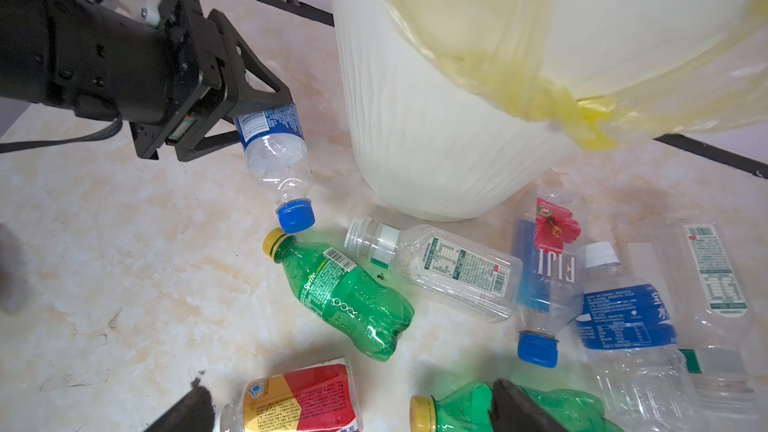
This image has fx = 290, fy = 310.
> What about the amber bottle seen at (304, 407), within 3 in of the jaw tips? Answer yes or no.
No.
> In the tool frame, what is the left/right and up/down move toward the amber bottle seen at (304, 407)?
Left: 1.4 in and down: 5.2 in.
